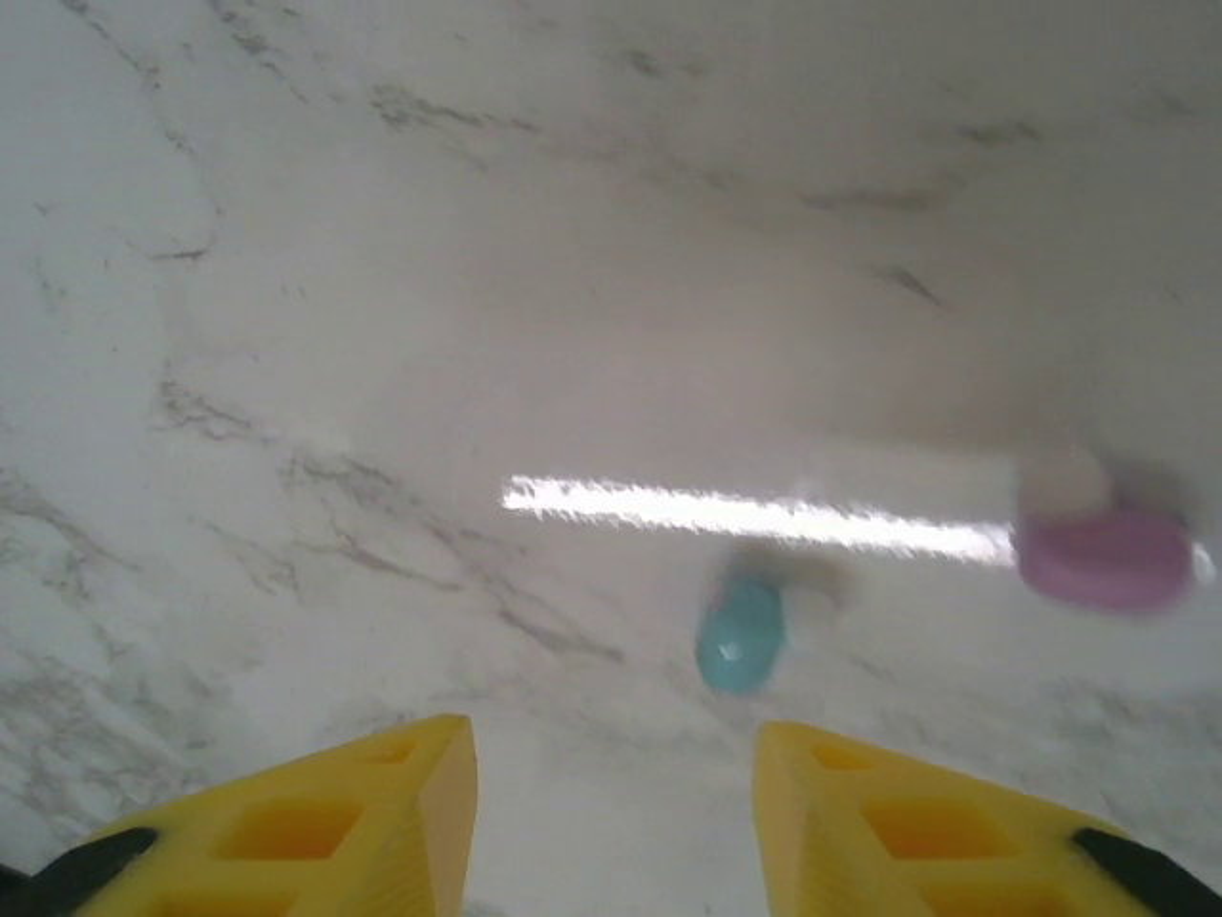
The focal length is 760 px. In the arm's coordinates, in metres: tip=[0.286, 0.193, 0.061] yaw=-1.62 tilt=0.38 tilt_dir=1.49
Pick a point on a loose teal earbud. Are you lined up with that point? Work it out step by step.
Loose teal earbud: pixel (739, 637)
Going straight down, the gripper lands at: (723, 542)
Offset right in the image ≈ 0.006 m
Offset up in the image ≈ -0.013 m
Image right, in the arm's axes = (cos(yaw), sin(yaw)) = (cos(-1.62), sin(-1.62)) = (-0.049, -0.999)
Image up, in the arm's axes = (-sin(yaw), cos(yaw)) = (0.999, -0.049)
Move = offset right × image right + offset up × image up = 0.006 × (-0.049, -0.999) + (-0.013) × (0.999, -0.049) = (-0.013, -0.005) m
Goal = tip + move = (0.286, 0.193) + (-0.013, -0.005) = (0.273, 0.188) m
Distance to move = √((-0.013)² + (-0.005)²) = 0.014 m
Lined up (within 0.02 m)? 0.014 < 0.02, so yes
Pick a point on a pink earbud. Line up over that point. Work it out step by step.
Pink earbud: pixel (1104, 554)
Going straight down, the gripper lands at: (723, 542)
Offset right in the image ≈ 0.055 m
Offset up in the image ≈ 0.018 m
Image right, in the arm's axes = (cos(yaw), sin(yaw)) = (cos(-1.62), sin(-1.62)) = (-0.049, -0.999)
Image up, in the arm's axes = (-sin(yaw), cos(yaw)) = (0.999, -0.049)
Move = offset right × image right + offset up × image up = 0.055 × (-0.049, -0.999) + 0.018 × (0.999, -0.049) = (0.015, -0.056) m
Goal = tip + move = (0.286, 0.193) + (0.015, -0.056) = (0.301, 0.137) m
Distance to move = √(0.015² + (-0.056)²) = 0.058 m
Lined up to begin with (within 0.02 m)? 0.058 ≥ 0.02, so no
